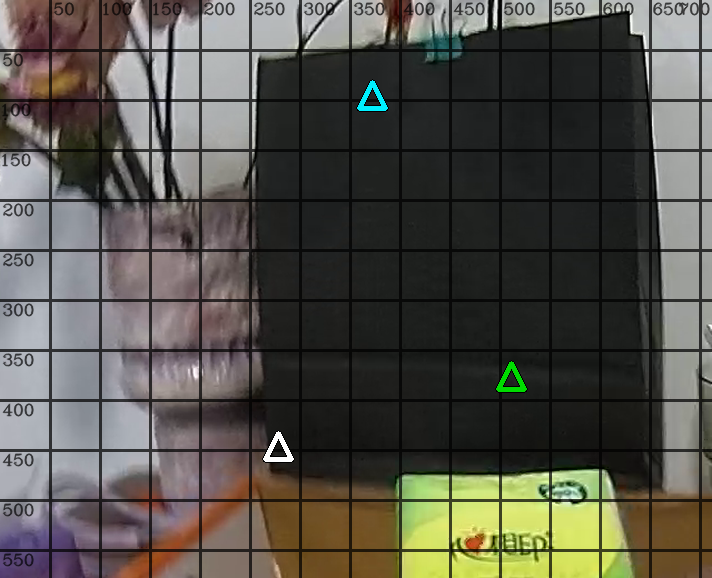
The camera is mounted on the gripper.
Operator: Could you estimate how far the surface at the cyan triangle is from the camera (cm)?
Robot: 51.8
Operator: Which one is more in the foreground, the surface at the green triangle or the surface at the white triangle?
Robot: surface at the green triangle
